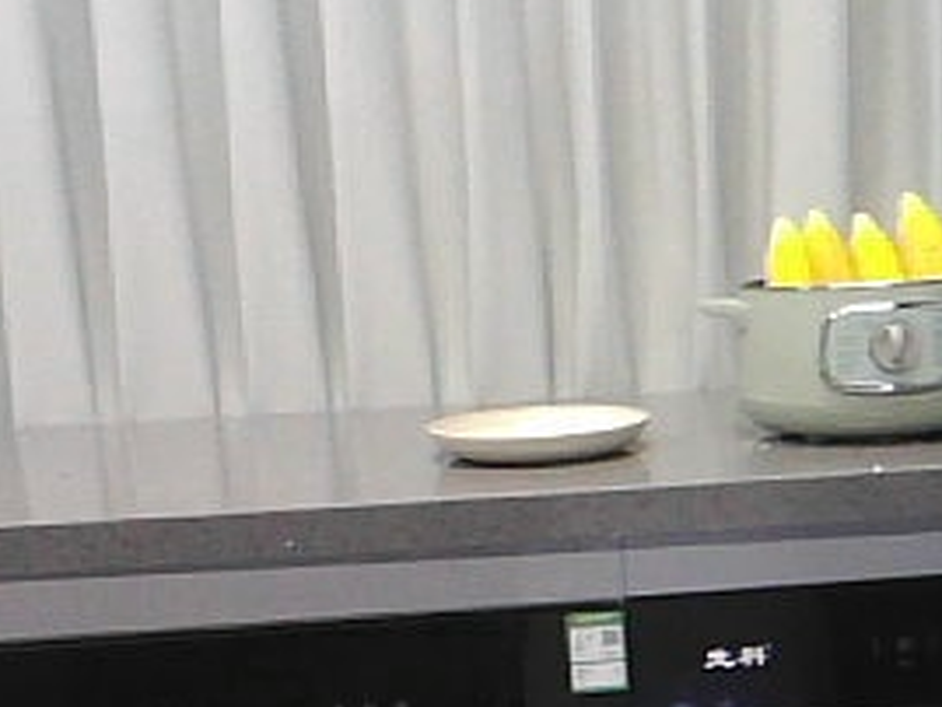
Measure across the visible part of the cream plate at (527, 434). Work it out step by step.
True span ≈ 16.9 cm
Edges: (440, 440), (642, 428)
Apparent span = √((642 - 440)² + (440 - 428)²) = 202 px
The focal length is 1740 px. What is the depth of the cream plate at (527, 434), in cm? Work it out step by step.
Depth = focal length × true span / apparent span = 1740 × 16.9 / 202 = 145.6 cm
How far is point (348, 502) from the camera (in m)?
1.322
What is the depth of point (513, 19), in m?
1.844
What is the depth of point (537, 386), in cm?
192.1
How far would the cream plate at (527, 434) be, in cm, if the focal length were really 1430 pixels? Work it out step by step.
Depth = focal length × true span / apparent span = 1430 × 16.9 / 202 = 119.6 cm
